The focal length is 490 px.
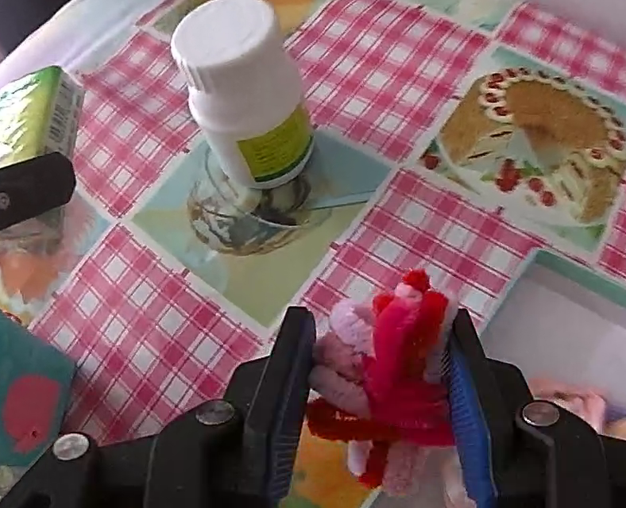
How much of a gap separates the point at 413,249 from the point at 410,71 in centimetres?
12.7

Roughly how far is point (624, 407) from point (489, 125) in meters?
0.180

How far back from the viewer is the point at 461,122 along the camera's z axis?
27.8 centimetres

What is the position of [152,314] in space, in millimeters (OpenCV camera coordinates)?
(-88, 34, 256)

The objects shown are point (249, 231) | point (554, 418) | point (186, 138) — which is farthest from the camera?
point (186, 138)

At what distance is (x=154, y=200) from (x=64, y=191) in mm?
130

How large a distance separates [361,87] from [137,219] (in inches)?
6.45

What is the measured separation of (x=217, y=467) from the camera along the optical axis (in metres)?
0.072

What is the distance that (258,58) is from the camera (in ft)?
0.642

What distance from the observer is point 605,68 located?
0.274 metres

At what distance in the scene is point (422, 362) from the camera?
10.1 cm

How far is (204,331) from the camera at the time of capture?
0.248 m

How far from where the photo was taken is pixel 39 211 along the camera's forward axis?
0.147m

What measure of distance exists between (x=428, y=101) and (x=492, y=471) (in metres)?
0.260

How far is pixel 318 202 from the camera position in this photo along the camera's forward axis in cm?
27.3

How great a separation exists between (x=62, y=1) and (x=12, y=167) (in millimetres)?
657

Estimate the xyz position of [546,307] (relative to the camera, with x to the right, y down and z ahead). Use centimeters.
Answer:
(11.3, 2.9, 22.1)

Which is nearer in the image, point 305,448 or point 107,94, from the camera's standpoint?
point 305,448

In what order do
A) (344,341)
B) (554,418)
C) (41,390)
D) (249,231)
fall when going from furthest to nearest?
(249,231) > (41,390) > (344,341) > (554,418)

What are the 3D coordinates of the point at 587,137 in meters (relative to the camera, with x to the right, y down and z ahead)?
(0.167, -0.068, 0.258)

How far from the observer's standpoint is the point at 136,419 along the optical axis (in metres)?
0.235

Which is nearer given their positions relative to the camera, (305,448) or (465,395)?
(465,395)

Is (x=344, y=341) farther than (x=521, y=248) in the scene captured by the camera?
No
